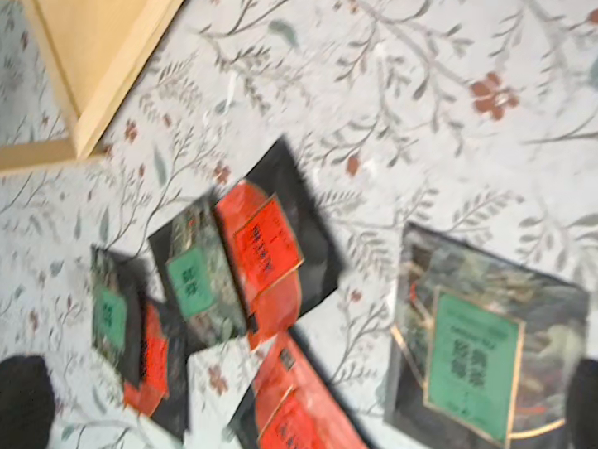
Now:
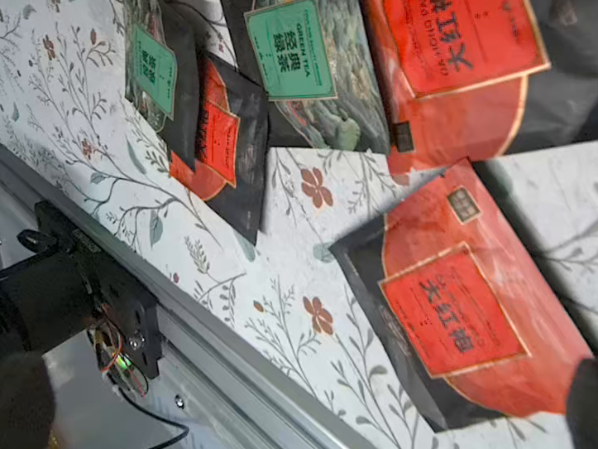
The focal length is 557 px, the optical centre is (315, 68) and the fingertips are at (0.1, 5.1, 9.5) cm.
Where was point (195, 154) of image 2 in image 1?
[140, 377]
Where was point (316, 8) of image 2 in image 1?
[201, 250]
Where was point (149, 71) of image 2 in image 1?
[108, 318]
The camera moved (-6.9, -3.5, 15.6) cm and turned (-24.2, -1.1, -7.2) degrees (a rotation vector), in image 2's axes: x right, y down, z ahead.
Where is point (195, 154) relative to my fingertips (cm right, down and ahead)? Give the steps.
Same point in image 1: (140, 377)
Lens distortion: small, but non-square pixels can throw off triangulation
Depth ≈ 29.8 cm
Right of the camera ≈ -6.4 cm
Down from the camera ≈ 4.3 cm
From the fingertips = (right, down, depth) - fingertips = (-6.4, 4.3, 29.8) - (0.1, 5.1, 9.5) = (-6.5, -0.8, 20.3) cm
Between the fingers? no
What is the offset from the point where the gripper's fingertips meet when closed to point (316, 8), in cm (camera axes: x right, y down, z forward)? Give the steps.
Same point in image 1: (201, 250)
Lens distortion: small
Without the rotation = (201, 250) rotated by (24.2, 1.1, 7.2) degrees = (210, -5)
Parallax in x = 210 - 316 = -106 px
Pixels from centre = 210 - 315 = -105 px
Depth = (focal length · move right - pixels from centre · move ahead) / parallax = (557 · (-6.9) - (-105) · 15.6) / (-106) = (-3843.3 - (-1638)) / (-106) = -2205.3 / (-106) = 20.8 cm
Right of the camera = (x - centre x) · depth / focal length = (316 - 315) · 20.8 / 557 = 0.0 cm
Down from the camera = (y - centre y) · depth / focal length = (8 - 68) · 20.8 / 557 = -2.2 cm
From the fingertips = (right, down, depth) - fingertips = (0.0, -2.2, 20.8) - (0.1, 5.1, 9.5) = (-0.1, -7.3, 11.3) cm
Between the fingers? no
